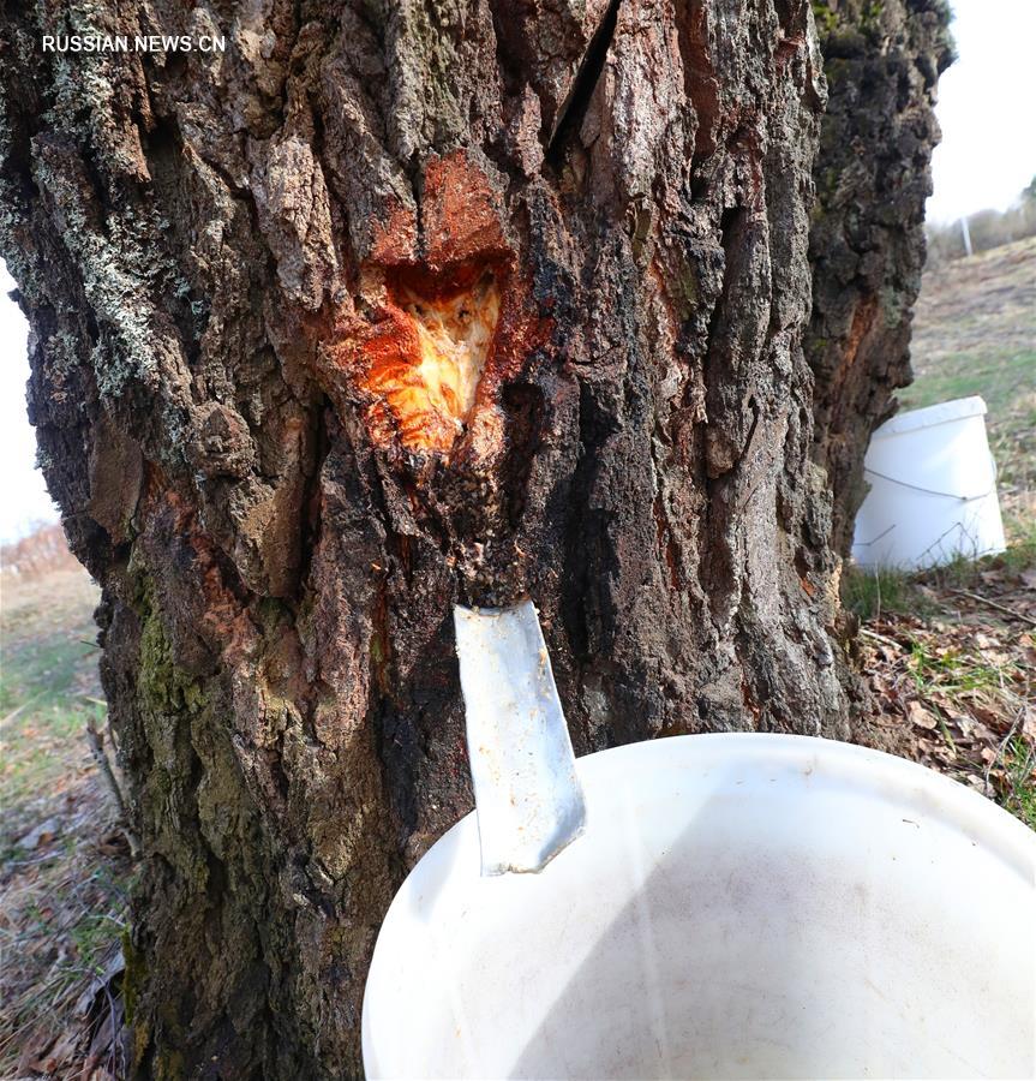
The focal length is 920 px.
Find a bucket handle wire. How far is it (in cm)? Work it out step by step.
Position in the image: (940, 493)
Endpoints: (863, 471), (995, 487)
Apparent size = sqrt((995 - 863)**2 + (487 - 471)**2) = 133 px
Physical size ~ 21.8 cm
Depth = focal length * physical size / apparent size = 920 * 21.8 / 133 = 150.8 cm
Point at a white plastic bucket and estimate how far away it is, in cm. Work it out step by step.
Position in the image: (929, 490)
Endpoints: (899, 568), (964, 398)
Apparent size = sqrt((964 - 899)**2 + (568 - 398)**2) = 182 px
Physical size ~ 30.3 cm
Depth = focal length * physical size / apparent size = 920 * 30.3 / 182 = 153.2 cm
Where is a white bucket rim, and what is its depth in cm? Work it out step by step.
Position in the image: (932, 416)
Endpoints: (872, 435), (984, 402)
Apparent size = sqrt((984 - 872)**2 + (435 - 402)**2) = 117 px
Physical size ~ 19.3 cm
Depth = focal length * physical size / apparent size = 920 * 19.3 / 117 = 151.8 cm
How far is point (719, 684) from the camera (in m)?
0.761
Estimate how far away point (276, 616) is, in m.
0.732
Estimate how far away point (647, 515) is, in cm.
72.3
